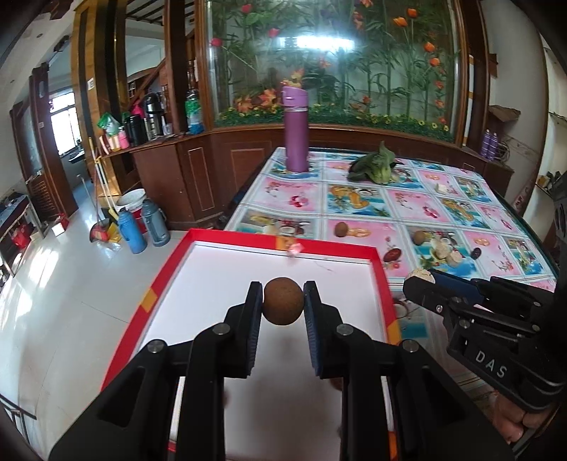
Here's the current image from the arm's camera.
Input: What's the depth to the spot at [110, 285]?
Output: 115.4 cm
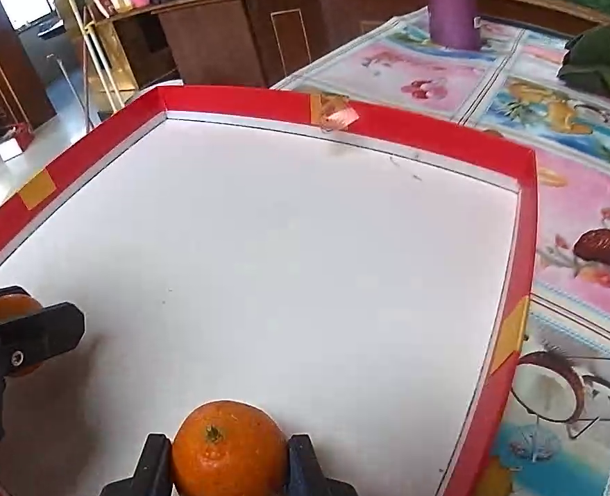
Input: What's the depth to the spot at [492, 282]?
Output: 17.2 cm
